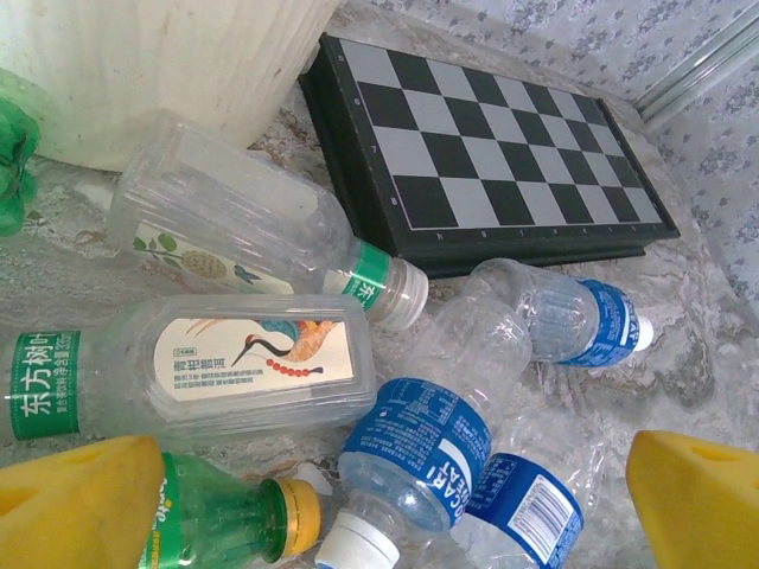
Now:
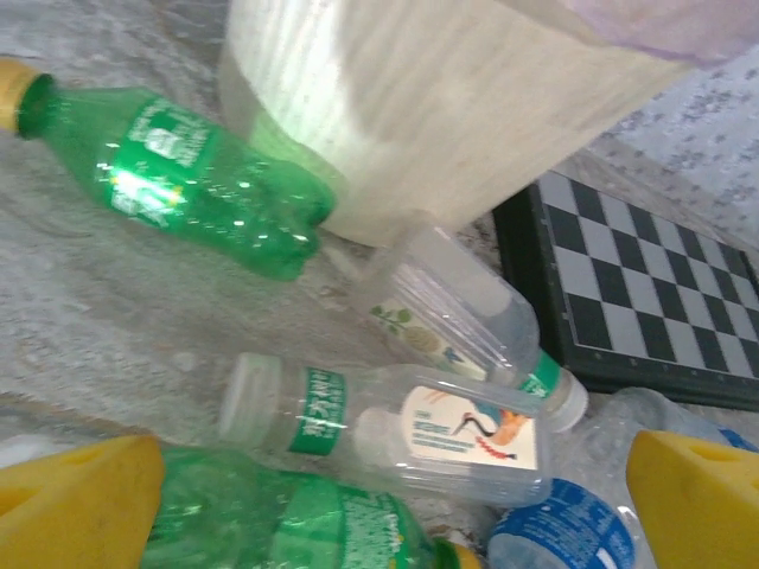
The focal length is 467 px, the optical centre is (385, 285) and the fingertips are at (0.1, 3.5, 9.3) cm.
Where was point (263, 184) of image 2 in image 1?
out of view
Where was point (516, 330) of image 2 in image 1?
[316, 227]
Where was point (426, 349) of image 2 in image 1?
[217, 274]
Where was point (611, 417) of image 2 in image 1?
[462, 298]
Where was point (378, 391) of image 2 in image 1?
[120, 339]
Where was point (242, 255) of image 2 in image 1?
out of view
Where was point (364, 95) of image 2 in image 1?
out of view
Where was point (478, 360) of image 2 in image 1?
[274, 272]
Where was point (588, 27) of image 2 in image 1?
out of view
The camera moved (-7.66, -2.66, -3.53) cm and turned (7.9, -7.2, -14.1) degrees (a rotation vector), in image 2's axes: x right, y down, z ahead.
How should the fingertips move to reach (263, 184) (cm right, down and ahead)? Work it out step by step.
Match in image 1: out of view, so can't triangulate
Depth by eye ≈ 22.6 cm
Right of the camera = (x - centre x) × depth / focal length = (263 - 385) × 22.6 / 467 = -5.9 cm
Down from the camera = (y - centre y) × depth / focal length = (184 - 285) × 22.6 / 467 = -4.9 cm
From the fingertips = (right, down, depth) - fingertips = (-5.9, -4.9, 22.6) - (0.1, 3.5, 9.3) = (-6.0, -8.4, 13.3) cm
Between the fingers? no
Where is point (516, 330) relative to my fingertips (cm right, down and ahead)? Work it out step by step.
Match in image 1: (316, 227)
Lens distortion: small
Without the rotation = (316, 227) rotated by (-7.9, 7.2, 14.1) degrees = (383, 284)
Disparity in x = 383 - 516 = -133 px
Pixels from centre = 383 - 385 = -2 px
Depth = (focal length × move right - pixels from centre × move ahead) / disparity = (467 × (-7.66) - (-2) × (-3.53)) / (-133) = (-3577.22 - 7.06) / (-133) = -3584.28 / (-133) = 26.9 cm
Right of the camera = (x - centre x) × depth / focal length = (516 - 385) × 26.9 / 467 = 7.5 cm
Down from the camera = (y - centre y) × depth / focal length = (330 - 285) × 26.9 / 467 = 2.6 cm
From the fingertips = (right, down, depth) - fingertips = (7.5, 2.6, 26.9) - (0.1, 3.5, 9.3) = (7.4, -0.9, 17.6) cm
Between the fingers? no
